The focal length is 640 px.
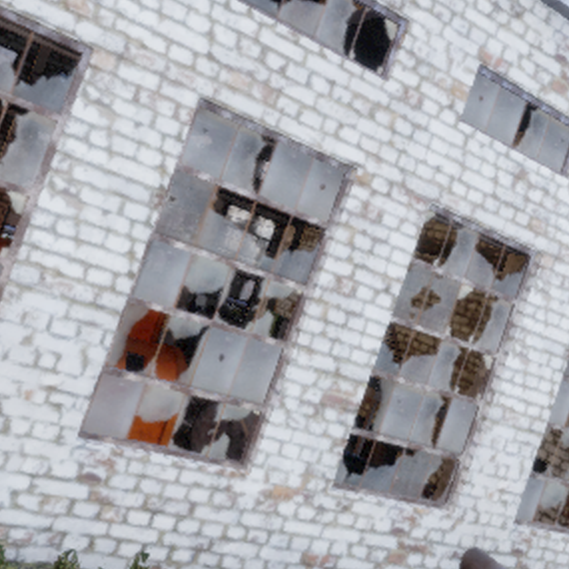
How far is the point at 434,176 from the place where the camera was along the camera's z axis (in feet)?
36.1

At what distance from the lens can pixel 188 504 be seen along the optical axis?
9999 millimetres

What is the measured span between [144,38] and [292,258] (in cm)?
2223

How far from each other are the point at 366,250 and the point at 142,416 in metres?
5.43

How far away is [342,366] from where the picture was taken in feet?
35.7

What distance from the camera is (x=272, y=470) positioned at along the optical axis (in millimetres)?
10618

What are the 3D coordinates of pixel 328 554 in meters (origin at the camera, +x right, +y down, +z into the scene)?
(0.67, 4.49, 11.51)

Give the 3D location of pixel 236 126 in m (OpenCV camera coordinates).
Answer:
(-0.80, -2.56, 10.01)

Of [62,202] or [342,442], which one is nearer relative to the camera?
[62,202]

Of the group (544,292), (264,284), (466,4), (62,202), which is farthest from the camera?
(264,284)

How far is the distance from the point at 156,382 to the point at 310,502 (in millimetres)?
3514

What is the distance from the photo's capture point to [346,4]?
43.8 ft

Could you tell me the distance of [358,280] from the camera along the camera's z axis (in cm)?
1069

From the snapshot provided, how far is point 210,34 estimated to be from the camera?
8.64 m

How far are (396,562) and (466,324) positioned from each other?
994 centimetres

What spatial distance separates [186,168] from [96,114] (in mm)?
1525

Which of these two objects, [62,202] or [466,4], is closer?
[62,202]

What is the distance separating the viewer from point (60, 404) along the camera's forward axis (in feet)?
28.6

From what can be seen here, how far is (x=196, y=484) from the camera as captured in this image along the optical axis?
9997 millimetres

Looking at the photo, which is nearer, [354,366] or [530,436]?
[354,366]

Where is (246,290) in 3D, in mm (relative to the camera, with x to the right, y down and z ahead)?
(-3324, 254, 52518)

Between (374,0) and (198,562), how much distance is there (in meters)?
9.16

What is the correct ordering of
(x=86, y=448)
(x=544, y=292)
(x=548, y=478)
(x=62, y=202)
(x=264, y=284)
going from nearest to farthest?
1. (x=62, y=202)
2. (x=86, y=448)
3. (x=544, y=292)
4. (x=548, y=478)
5. (x=264, y=284)
